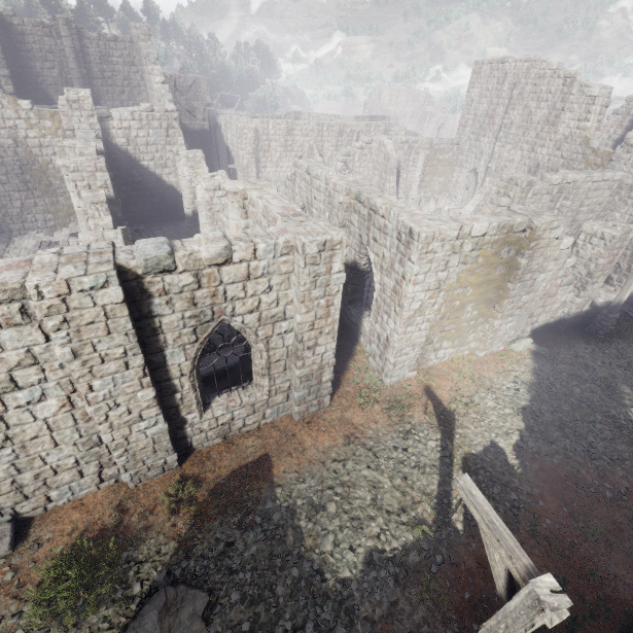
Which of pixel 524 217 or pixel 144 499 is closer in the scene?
pixel 144 499

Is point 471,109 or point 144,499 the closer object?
point 144,499

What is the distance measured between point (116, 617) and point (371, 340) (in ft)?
35.1

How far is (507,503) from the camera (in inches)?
351

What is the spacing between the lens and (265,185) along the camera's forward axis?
11.3 meters

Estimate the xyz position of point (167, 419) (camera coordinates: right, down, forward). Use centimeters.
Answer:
(-398, 273, 884)

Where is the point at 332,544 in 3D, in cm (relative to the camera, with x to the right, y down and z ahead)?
(40, 554, 806)

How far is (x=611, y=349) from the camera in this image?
14.8 metres

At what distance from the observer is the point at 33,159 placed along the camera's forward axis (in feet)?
64.0

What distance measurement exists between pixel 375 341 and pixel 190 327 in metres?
7.25

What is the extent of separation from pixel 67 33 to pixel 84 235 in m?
23.0

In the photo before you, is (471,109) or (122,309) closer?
(122,309)

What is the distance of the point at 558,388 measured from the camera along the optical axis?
41.4 feet

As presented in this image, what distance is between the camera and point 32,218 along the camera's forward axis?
21.0 meters

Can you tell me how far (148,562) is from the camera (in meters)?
7.68

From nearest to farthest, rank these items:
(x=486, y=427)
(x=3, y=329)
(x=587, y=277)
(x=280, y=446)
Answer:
(x=3, y=329), (x=280, y=446), (x=486, y=427), (x=587, y=277)

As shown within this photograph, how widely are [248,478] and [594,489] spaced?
9.79 metres

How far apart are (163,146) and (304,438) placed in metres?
21.8

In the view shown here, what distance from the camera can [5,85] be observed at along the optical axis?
2232 centimetres

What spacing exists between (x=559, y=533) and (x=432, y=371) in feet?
20.0

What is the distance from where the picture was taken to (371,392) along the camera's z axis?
40.1ft

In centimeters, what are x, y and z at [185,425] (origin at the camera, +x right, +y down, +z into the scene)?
(-366, 304, 928)

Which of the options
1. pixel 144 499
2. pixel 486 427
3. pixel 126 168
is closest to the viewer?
pixel 144 499
